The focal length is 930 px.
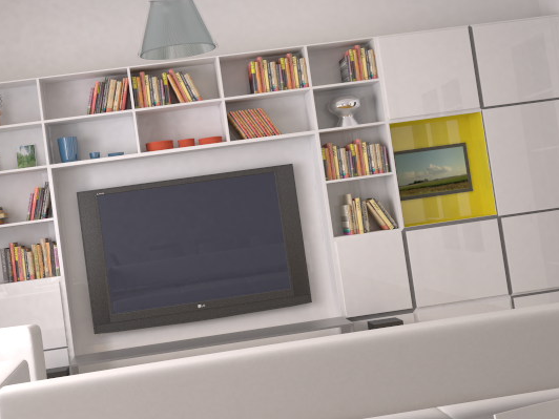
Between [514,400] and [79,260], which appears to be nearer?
[514,400]

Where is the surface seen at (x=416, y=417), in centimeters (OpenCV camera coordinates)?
(47, 72, 332)

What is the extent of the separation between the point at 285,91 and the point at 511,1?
2.10m

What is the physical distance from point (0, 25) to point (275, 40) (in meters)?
2.15

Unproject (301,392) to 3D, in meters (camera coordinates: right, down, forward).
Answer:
(0.07, 0.59, 3.08)

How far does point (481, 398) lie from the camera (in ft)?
10.4

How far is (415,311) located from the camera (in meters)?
7.07

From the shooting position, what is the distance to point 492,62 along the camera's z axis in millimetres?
7151

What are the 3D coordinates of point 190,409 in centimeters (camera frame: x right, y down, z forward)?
(-29, 64, 303)

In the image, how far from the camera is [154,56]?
5.35 m

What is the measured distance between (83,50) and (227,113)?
1.26m

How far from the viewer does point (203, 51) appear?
537 centimetres

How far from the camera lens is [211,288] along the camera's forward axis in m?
7.07

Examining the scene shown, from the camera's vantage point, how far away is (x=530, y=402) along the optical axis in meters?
3.33

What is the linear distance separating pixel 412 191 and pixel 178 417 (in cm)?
462

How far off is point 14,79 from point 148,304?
6.62 ft

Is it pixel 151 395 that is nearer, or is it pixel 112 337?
pixel 151 395

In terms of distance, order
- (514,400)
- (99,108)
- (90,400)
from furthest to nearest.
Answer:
(99,108) > (514,400) > (90,400)

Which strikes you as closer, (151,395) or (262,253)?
(151,395)

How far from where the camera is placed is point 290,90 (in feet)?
22.8

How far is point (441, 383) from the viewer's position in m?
3.14

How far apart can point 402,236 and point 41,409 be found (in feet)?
14.6

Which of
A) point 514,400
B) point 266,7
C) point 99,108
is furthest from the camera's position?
point 266,7
